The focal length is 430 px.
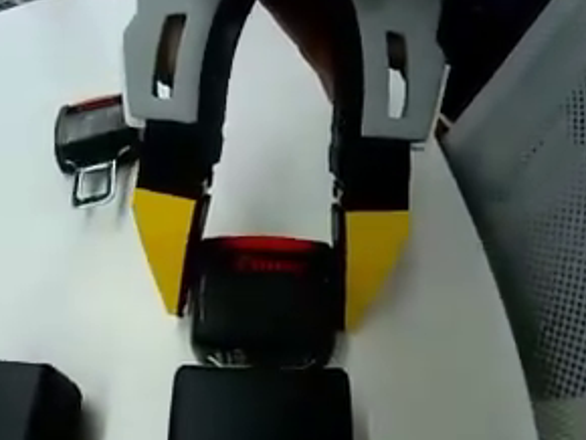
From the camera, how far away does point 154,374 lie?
14.1 cm

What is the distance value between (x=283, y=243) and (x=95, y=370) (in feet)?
0.278

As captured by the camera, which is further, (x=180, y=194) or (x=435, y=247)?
(x=435, y=247)

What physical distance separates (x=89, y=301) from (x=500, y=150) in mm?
231

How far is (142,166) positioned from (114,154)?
0.089 metres

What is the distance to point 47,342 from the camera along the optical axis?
0.146m

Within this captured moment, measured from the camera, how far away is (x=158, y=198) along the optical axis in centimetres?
13.9

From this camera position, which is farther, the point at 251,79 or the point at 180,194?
the point at 251,79

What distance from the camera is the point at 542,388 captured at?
6.75 inches

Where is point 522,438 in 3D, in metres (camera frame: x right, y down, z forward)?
(0.091, 0.078, 0.133)

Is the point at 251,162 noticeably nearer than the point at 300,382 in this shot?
No

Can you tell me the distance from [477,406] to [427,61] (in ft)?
0.405

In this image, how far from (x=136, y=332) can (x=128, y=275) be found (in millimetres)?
28

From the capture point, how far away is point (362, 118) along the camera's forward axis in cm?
13.5

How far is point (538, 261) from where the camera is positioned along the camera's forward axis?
198mm

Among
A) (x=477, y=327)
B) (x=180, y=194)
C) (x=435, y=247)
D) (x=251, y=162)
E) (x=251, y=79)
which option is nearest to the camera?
(x=180, y=194)

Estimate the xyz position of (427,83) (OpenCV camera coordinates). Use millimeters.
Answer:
(43, -45, 130)

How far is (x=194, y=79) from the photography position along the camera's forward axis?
5.16 inches

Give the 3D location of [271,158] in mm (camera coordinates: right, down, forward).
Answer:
(-11, -33, 230)

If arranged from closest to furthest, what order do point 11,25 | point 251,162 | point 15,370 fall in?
point 15,370 → point 251,162 → point 11,25

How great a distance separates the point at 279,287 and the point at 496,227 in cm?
14.7

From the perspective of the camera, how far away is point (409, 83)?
131 millimetres

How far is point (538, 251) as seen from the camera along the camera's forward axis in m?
0.198
